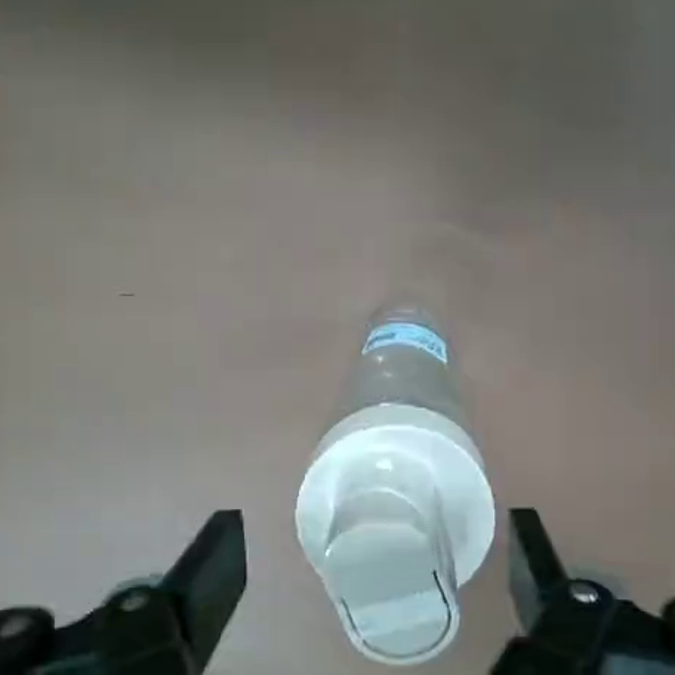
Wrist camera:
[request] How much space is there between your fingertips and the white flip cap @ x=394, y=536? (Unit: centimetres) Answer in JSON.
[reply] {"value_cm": 2.3}
